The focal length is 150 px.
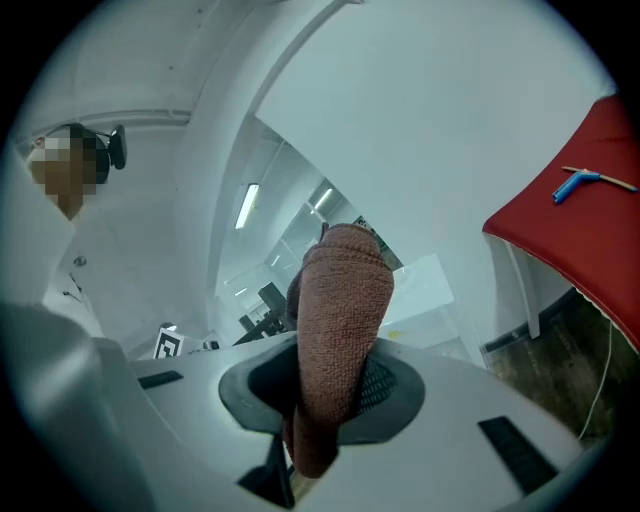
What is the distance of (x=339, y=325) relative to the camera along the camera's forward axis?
6.8 centimetres

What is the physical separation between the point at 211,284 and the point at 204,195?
1.969 metres

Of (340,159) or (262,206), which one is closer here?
(340,159)

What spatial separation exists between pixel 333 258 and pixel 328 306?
0.083ft

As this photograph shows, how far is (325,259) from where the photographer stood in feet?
0.268

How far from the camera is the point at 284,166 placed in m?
2.911

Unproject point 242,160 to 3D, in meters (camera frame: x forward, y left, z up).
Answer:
(1.051, 0.676, 0.821)

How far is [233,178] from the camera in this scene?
114.2cm

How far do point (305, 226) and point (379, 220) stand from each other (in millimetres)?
2877

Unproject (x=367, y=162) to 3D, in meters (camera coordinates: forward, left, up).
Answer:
(0.587, -0.195, 0.422)

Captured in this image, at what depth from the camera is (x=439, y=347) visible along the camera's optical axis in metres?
0.280

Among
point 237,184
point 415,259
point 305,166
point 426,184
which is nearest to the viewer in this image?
point 426,184

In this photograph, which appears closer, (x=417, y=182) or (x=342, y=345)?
(x=342, y=345)

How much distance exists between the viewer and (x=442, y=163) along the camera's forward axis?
17.38 inches

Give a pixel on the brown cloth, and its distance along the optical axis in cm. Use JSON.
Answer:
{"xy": [340, 320], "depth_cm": 6.9}

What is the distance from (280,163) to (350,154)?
9.745 feet

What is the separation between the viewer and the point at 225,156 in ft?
3.050

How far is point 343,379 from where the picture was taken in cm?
6.5
